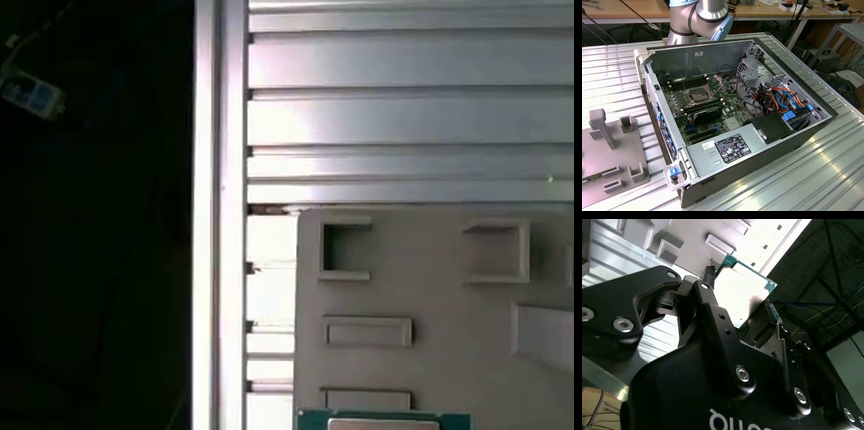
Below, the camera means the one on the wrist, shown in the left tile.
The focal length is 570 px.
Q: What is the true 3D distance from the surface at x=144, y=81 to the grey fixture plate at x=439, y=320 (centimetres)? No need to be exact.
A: around 106 cm
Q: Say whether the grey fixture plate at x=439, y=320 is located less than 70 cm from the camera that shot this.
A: yes
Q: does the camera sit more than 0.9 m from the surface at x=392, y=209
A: no
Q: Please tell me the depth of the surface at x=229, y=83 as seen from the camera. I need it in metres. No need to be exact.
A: around 0.40 m
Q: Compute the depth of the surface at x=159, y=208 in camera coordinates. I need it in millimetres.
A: around 1243 mm
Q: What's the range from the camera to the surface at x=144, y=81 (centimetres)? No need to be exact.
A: around 127 cm
